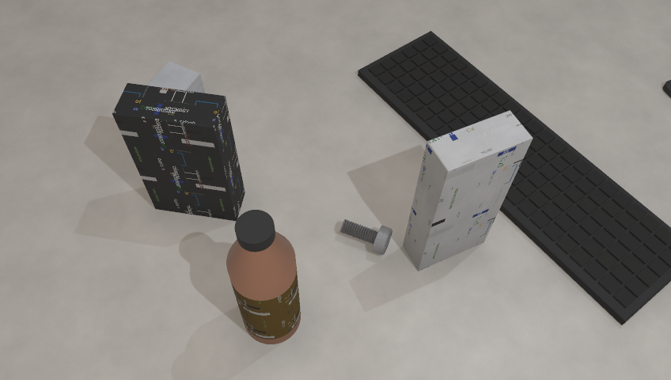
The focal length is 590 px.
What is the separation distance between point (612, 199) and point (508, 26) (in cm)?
31.3

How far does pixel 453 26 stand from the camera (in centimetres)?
84.5

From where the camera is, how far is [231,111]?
2.459 feet

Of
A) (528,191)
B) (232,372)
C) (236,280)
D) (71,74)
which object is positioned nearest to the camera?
(236,280)

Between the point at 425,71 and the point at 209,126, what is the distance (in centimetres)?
35.2

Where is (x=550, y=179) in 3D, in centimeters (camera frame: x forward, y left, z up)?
(67.7, -24.8, 1.2)

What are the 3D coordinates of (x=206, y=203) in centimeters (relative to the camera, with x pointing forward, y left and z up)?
(63.7, 14.1, -1.5)

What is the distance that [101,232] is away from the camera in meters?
0.649

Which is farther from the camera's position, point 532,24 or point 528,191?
point 532,24

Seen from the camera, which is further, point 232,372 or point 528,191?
point 528,191

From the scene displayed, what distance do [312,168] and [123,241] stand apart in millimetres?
229

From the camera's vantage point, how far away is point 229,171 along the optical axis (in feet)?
1.952

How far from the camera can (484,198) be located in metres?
0.551

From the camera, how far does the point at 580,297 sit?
2.017 ft

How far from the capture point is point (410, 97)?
74.4 cm

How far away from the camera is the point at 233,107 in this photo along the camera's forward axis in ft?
2.471

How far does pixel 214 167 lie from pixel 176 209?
0.363 ft

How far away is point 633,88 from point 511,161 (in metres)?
0.379

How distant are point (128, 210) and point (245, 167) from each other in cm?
14.2

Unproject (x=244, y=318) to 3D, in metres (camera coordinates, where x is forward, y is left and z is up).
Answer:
(0.553, 0.086, -0.121)

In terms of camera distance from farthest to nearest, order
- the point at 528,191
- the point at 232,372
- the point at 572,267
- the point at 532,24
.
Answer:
the point at 532,24, the point at 528,191, the point at 572,267, the point at 232,372

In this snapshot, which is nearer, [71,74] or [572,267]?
[572,267]

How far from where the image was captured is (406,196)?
2.235ft
